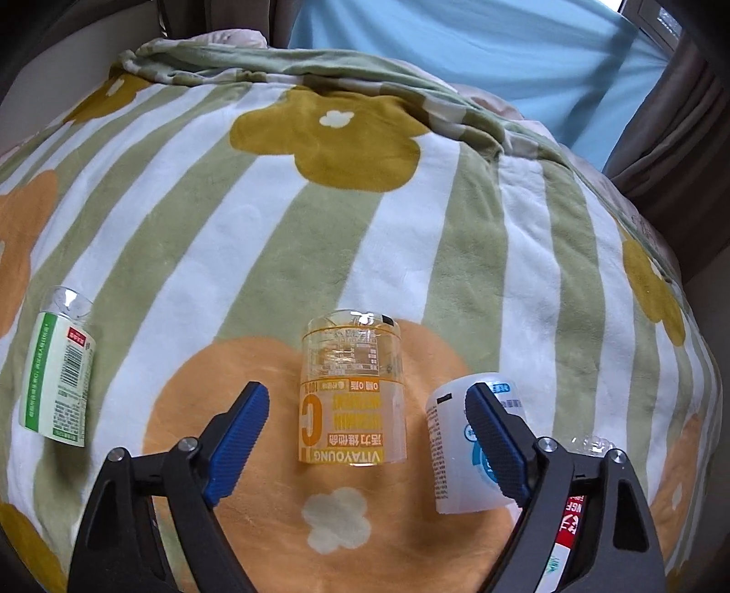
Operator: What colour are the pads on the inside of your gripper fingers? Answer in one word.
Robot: Blue
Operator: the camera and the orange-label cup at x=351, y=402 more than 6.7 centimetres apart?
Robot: yes
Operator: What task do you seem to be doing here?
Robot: I seem to be reaching for one of the plastic containers lying on the blanket.
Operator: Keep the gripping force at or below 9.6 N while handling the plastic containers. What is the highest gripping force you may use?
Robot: 9.6 N
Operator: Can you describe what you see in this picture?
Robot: Two black gripper fingers are open above a striped, flower-patterned blanket with several printed plastic containers lying on it.
